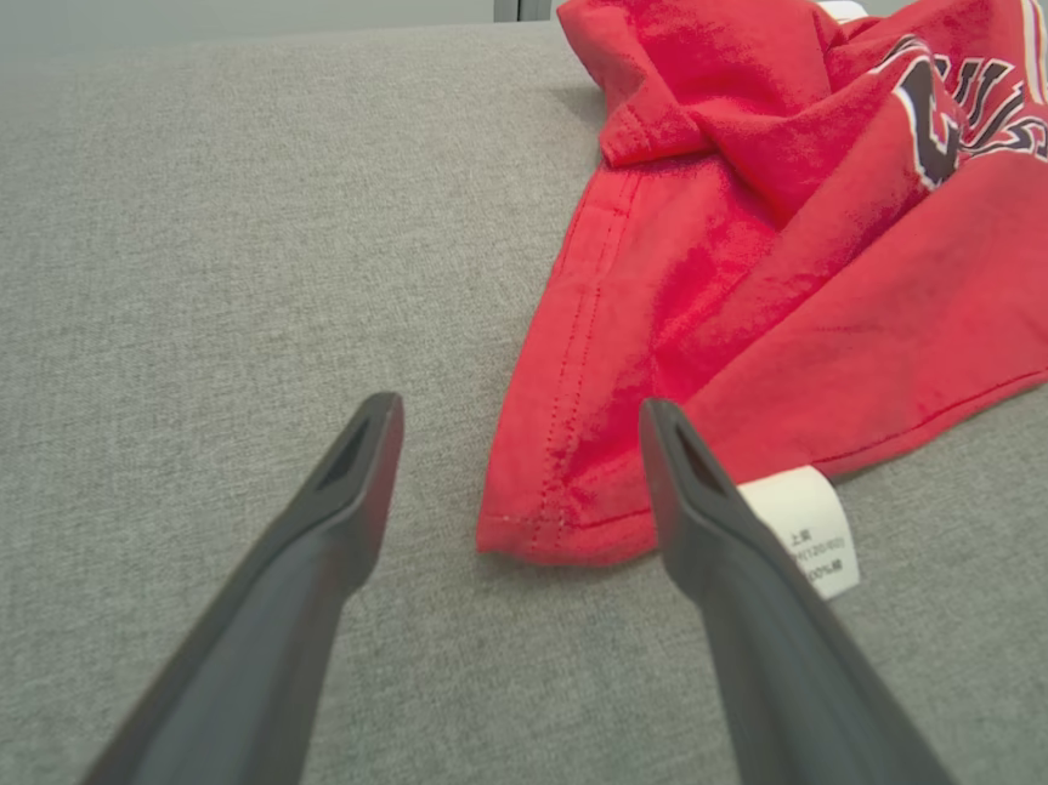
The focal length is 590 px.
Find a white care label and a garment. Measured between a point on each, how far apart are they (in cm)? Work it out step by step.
White care label: at (791, 498), depth ≈ 14.0 cm
Garment: at (877, 222), depth ≈ 18.6 cm
Difference in the image plane ≈ 9.4 cm
Depth difference = 18.6 - 14.0 = 4.6 cm
Total distance = √(difference in the image plane² + depth difference²) = √(9.4² + 4.6²) = 10.5 cm
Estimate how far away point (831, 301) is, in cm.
16.7
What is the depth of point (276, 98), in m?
0.28
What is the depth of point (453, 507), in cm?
15.1
